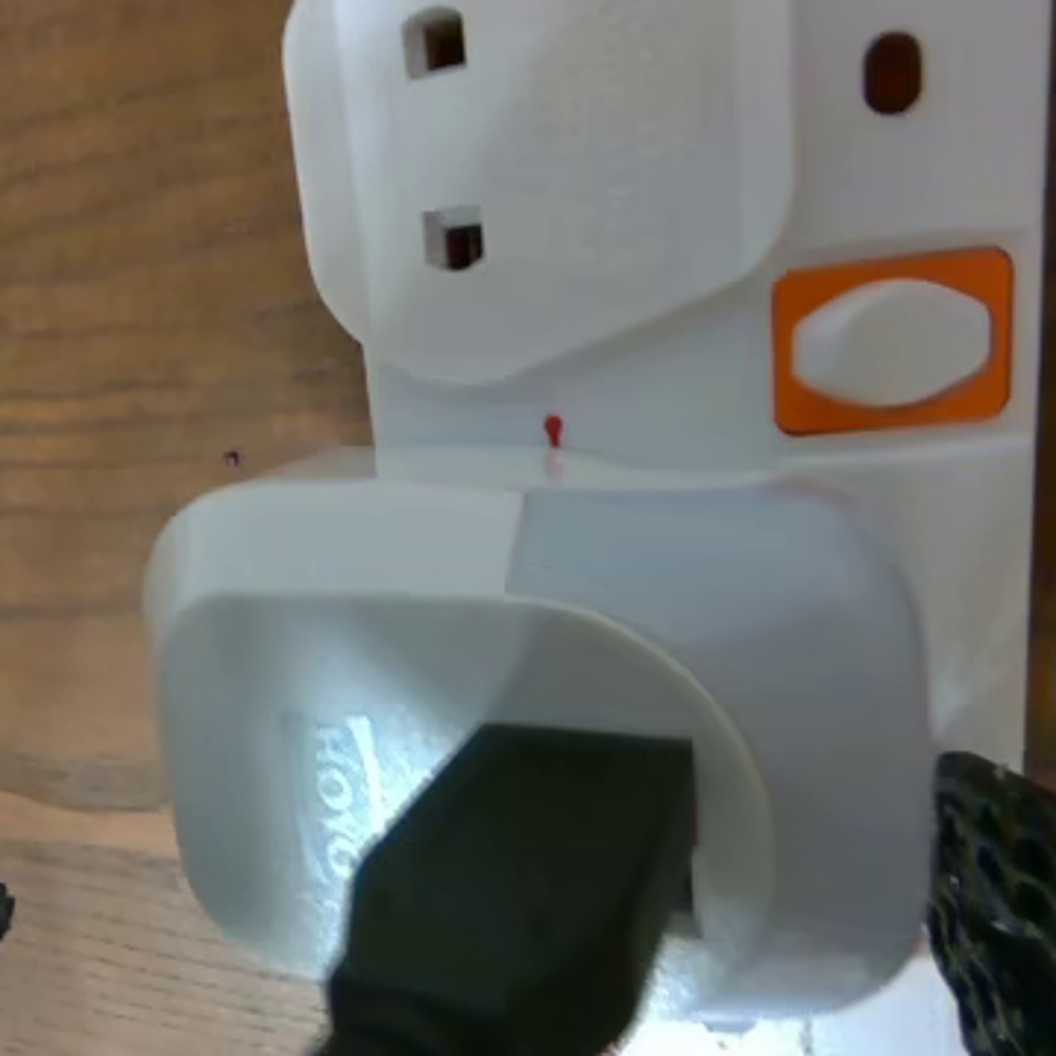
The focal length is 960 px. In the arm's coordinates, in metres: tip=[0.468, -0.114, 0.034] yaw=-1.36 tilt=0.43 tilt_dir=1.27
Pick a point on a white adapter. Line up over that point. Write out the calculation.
White adapter: pixel (676, 206)
Where the gripper would land: (399, 873)
Error right in the image ≈ 0.021 m
Error up in the image ≈ 0.063 m
Image right, in the arm's axes = (cos(yaw), sin(yaw)) = (cos(-1.36), sin(-1.36)) = (0.209, -0.978)
Image up, in the arm's axes = (-sin(yaw), cos(yaw)) = (0.978, 0.209)
Move = error right × image right + error up × image up = 0.021 × (0.209, -0.978) + 0.063 × (0.978, 0.209) = (0.066, -0.007) m
Target = tip + move = (0.468, -0.114) + (0.066, -0.007) = (0.534, -0.121) m
Length of the move = √(0.066² + (-0.007)²) = 0.066 m
Lined up already (within 0.02 m)? 0.066 ≥ 0.02, so no
